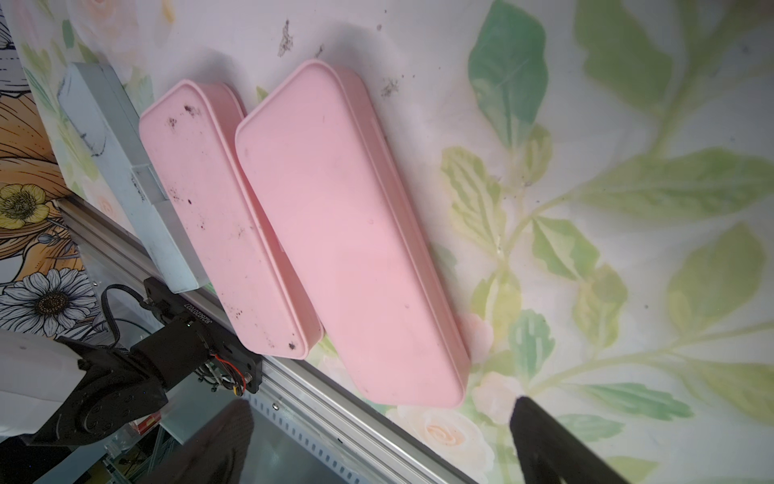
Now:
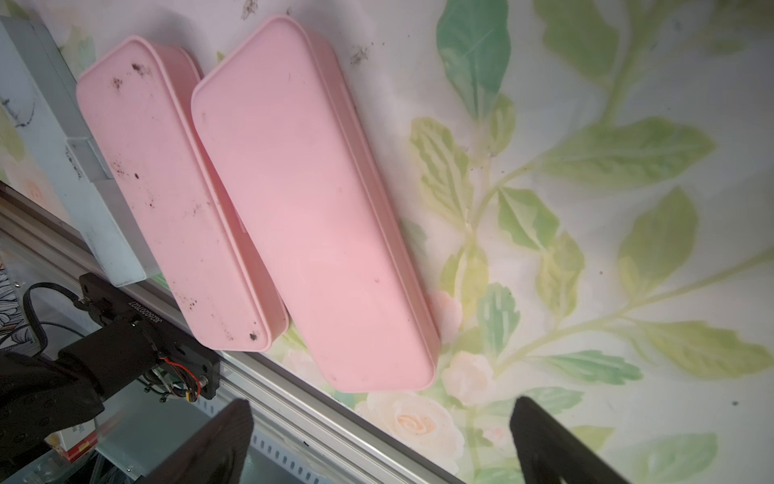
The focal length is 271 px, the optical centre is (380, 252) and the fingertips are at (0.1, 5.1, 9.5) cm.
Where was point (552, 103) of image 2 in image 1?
[594, 133]
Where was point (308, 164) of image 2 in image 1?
[341, 197]
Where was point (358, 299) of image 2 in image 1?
[389, 321]
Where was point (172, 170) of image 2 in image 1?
[219, 197]
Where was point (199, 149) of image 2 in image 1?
[243, 180]
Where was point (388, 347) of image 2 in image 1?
[417, 367]
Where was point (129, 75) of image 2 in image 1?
[182, 115]
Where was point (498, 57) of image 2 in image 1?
[534, 87]
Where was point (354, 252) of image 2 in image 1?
[385, 279]
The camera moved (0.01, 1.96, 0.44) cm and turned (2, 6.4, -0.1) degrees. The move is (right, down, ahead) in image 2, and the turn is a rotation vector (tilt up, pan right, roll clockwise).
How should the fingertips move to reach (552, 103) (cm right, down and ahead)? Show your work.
In image 1: (594, 133)
Lens distortion: small
With the camera's turn undone = (594, 133) rotated by (-2, -6.4, 0.1) degrees = (546, 153)
Disparity in y = 153 − 103 = 50 px
Pixels from centre = 153 − 252 = -99 px
Depth = (focal length × move down − pixels from centre × move ahead) / disparity = (271 × 1.96 − (-99) × 0.44) / 50 = (531.16 − (-43.56)) / 50 = 574.72 / 50 = 11.5 cm
Right of the camera ≈ 7.3 cm
Down from the camera ≈ -5.9 cm
Offset = (right, down, depth) − fingertips = (7.3, -5.9, 11.5) − (0.1, 5.1, 9.5) = (7.2, -11.0, 2.0) cm
Would the fingertips close on that exact spot? no
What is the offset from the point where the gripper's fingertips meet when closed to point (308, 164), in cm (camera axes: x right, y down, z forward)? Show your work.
In image 1: (341, 197)
Lens distortion: small
With the camera's turn undone = (341, 197) rotated by (-2, -6.4, 0.1) degrees = (310, 206)
Disparity in y = 206 − 164 = 42 px
Pixels from centre = 206 − 252 = -46 px
Depth = (focal length × move down − pixels from centre × move ahead) / disparity = (271 × 1.96 − (-46) × 0.44) / 42 = (531.16 − (-20.24)) / 42 = 551.4 / 42 = 13.1 cm
Right of the camera ≈ -3.5 cm
Down from the camera ≈ -4.0 cm
Offset = (right, down, depth) − fingertips = (-3.5, -4.0, 13.1) − (0.1, 5.1, 9.5) = (-3.6, -9.1, 3.6) cm
Would the fingertips close on that exact spot? no
